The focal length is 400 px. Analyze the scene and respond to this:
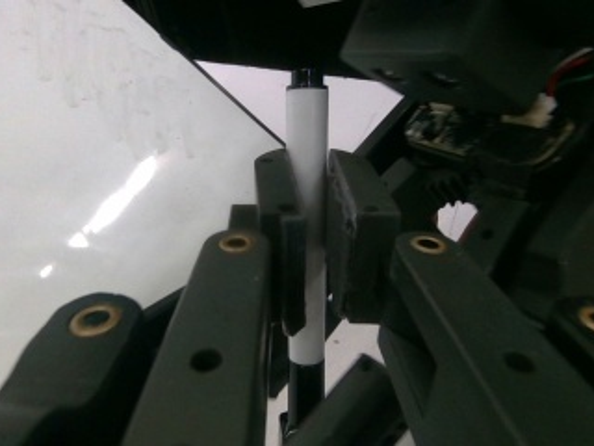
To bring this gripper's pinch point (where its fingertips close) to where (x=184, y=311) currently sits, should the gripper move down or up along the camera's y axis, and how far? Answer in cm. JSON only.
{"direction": "down", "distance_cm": 1.8}

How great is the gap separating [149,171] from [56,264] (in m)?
0.068

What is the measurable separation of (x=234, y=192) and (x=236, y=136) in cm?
4.0

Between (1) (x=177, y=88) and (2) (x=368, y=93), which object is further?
(2) (x=368, y=93)

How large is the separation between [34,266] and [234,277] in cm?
14.9

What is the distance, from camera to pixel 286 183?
0.099m

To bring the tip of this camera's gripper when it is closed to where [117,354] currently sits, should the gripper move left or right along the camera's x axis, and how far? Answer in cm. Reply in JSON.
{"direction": "left", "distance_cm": 2.7}

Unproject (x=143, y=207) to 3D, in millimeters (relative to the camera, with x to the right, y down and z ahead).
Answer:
(-81, -8, 210)

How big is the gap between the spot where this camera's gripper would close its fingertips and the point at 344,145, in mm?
270

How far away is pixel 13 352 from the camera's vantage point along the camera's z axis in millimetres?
160

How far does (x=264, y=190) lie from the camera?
96 millimetres

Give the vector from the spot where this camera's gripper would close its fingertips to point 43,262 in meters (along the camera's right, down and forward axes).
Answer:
(-0.115, 0.023, 0.069)

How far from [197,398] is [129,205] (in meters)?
0.178

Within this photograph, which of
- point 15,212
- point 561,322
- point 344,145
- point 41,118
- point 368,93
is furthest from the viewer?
point 368,93

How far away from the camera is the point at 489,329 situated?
0.061 m

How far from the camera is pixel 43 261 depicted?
0.177m

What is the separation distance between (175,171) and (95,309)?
0.172m

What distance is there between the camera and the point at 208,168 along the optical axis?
0.240m

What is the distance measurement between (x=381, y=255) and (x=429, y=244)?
1.0 cm

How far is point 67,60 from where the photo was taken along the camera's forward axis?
0.708ft

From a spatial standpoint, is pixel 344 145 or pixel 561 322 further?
pixel 344 145

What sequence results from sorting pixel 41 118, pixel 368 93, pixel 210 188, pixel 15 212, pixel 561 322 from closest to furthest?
pixel 561 322, pixel 15 212, pixel 41 118, pixel 210 188, pixel 368 93

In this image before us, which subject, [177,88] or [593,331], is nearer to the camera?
[593,331]

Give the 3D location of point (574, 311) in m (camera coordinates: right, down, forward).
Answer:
(0.046, 0.015, 0.069)

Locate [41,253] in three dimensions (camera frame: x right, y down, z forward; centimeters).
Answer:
(-11.6, 1.4, 17.8)

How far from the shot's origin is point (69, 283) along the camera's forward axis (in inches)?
7.06

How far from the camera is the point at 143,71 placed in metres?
0.239
